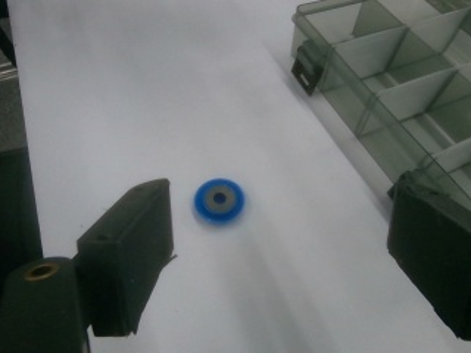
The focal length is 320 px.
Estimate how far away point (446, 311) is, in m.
0.073
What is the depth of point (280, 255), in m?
0.178
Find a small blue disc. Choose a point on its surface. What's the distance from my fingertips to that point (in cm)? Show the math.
Where the fingertips would meet: at (276, 195), depth ≈ 11.2 cm
Small blue disc: at (220, 197), depth ≈ 18.9 cm
Forward = object depth − fingertip depth = 18.9 − 11.2 = 7.7 cm
Right of the fingertips ≈ -2.7 cm
Down from the fingertips ≈ 0.6 cm
Straight-line distance = √(forward² + right² + down²) = √(7.7² + (-2.7)² + 0.6²) = 8.2 cm
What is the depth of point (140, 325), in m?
0.154
